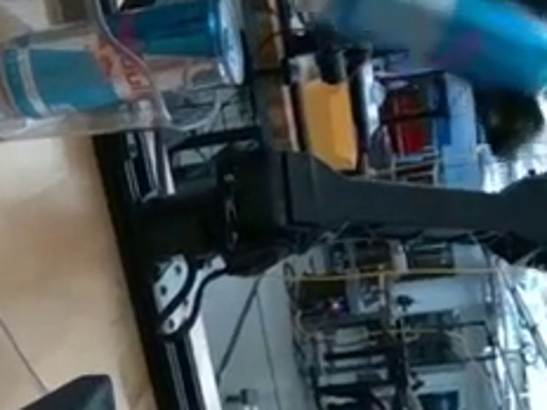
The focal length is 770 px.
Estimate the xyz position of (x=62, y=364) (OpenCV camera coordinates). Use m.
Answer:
(-0.117, 0.089, 0.421)

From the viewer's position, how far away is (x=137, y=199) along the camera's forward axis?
0.545m

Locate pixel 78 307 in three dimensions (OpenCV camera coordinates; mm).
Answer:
(-115, 61, 452)

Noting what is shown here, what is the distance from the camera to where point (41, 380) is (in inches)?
15.73

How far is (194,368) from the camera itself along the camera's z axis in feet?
1.984

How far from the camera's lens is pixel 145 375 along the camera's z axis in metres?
0.535

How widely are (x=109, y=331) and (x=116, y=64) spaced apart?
0.576 feet

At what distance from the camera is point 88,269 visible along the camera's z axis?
0.471 metres

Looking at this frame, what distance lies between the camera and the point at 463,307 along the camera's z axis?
12.583 ft

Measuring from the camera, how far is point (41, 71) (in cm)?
40.0

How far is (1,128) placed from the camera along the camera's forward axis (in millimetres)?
395

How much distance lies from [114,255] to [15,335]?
13.6 centimetres

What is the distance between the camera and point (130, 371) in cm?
51.1

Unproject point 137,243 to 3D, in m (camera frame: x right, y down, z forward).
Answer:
(-0.094, 0.028, 0.540)
